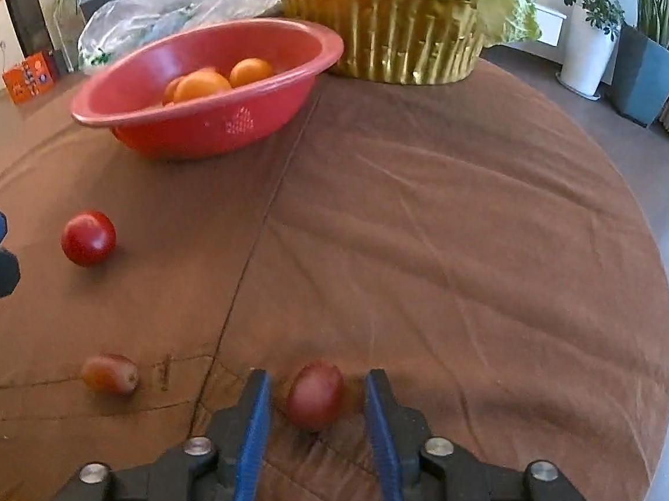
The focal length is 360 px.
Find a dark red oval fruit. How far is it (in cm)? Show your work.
Location: (316, 395)
Endpoints: (304, 429), (330, 362)
Span in the image = √((330 − 304)² + (429 − 362)²) = 72 px
True span ≈ 2.5 cm
Depth = focal length × true span / span in the image = 360 × 2.5 / 72 = 12.5 cm
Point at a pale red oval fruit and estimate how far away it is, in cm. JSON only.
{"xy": [110, 375], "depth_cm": 12.1}
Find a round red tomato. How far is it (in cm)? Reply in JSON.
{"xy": [88, 238], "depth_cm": 15.4}
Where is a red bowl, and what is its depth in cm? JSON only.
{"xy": [257, 118], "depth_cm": 18.9}
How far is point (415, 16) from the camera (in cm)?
21.2
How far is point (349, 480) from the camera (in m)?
0.110
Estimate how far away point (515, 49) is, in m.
1.585
